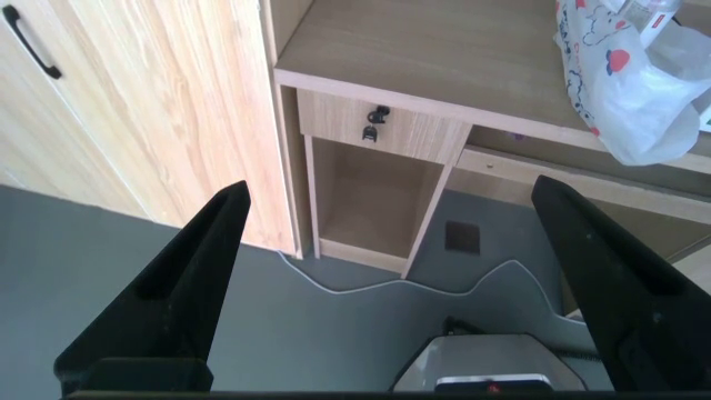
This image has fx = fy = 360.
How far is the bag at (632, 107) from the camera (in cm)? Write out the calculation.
Physical size: about 17.3 cm
Edges: (632, 27), (632, 165)
Size in the image = 165 - 27 = 138 px
Distance = focal length * physical size / size in the image = 360 * 17.3 / 138 = 45.1 cm
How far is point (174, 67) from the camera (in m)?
0.591
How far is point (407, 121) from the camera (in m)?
0.600
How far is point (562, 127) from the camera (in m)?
0.532
